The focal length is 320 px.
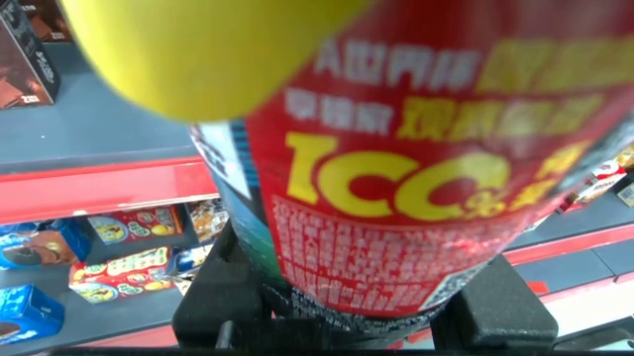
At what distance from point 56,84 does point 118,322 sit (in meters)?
0.418

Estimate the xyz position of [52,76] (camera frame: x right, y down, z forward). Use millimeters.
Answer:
(-238, -93, 285)

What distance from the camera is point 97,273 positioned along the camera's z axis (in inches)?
19.45

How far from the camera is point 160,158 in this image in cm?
25.4

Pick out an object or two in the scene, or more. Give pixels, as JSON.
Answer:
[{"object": "yellow lid", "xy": [198, 49]}, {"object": "red chips can", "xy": [416, 169]}]

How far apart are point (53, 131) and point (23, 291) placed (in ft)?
1.151

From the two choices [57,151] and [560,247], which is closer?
[57,151]

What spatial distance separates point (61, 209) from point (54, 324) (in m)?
0.387

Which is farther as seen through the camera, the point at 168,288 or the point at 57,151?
the point at 168,288

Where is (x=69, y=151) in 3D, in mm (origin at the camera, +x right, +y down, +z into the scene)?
(-194, -22, 248)

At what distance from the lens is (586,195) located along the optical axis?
2.479 feet

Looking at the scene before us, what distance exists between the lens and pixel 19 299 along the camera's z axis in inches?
17.70

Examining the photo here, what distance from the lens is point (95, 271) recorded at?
49.5cm

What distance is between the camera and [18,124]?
0.260 metres

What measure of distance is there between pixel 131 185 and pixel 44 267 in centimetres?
47.0

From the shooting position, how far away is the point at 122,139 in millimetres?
263

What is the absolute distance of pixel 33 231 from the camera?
1.624 feet

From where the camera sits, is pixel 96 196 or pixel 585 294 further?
pixel 585 294
